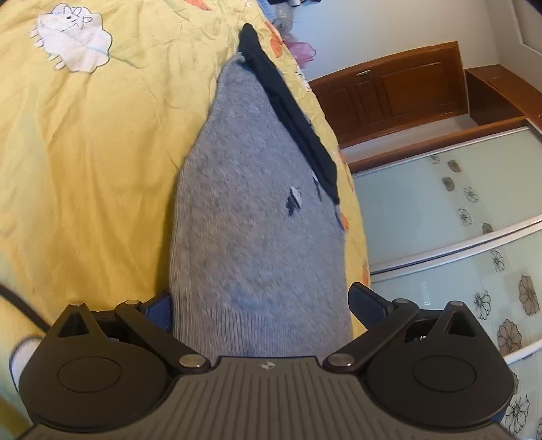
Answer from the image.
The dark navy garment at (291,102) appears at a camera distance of 0.43 m.
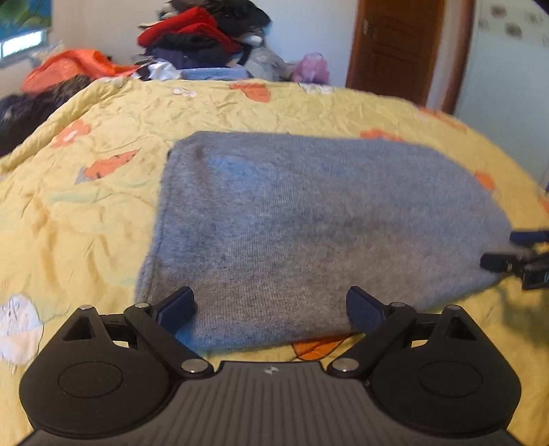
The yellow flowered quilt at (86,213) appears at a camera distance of 0.21 m.
